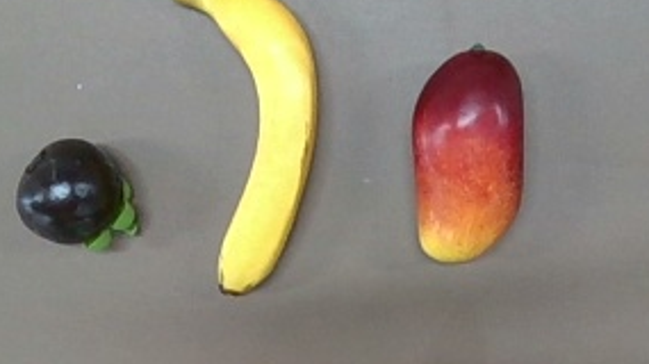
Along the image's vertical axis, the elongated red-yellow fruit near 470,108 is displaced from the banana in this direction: down.
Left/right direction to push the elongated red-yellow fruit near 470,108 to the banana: left.
